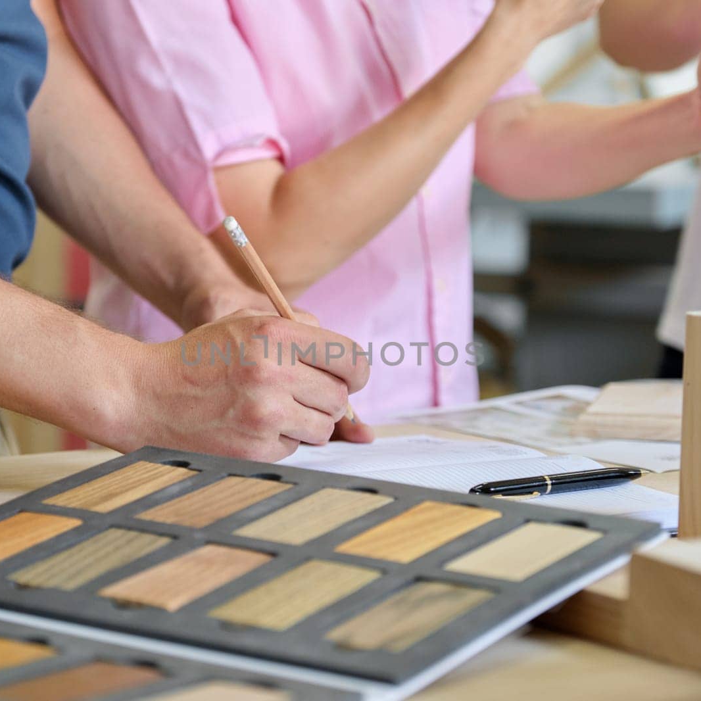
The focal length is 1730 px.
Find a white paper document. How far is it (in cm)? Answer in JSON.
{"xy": [484, 467], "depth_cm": 104.1}
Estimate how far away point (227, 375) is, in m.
1.033
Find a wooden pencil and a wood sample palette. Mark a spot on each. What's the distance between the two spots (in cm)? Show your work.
Wooden pencil: pixel (266, 280), depth ≈ 109.2 cm
Wood sample palette: pixel (267, 562), depth ≈ 78.2 cm
Offset across the image ≈ 14.0 cm
Depth offset = 109.2 − 78.2 = 31.0 cm
Total distance = √(offset across the image² + depth offset²) = √(14.0² + 31.0²) = 34.0 cm
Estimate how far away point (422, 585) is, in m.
0.757
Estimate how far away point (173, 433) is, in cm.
102.6
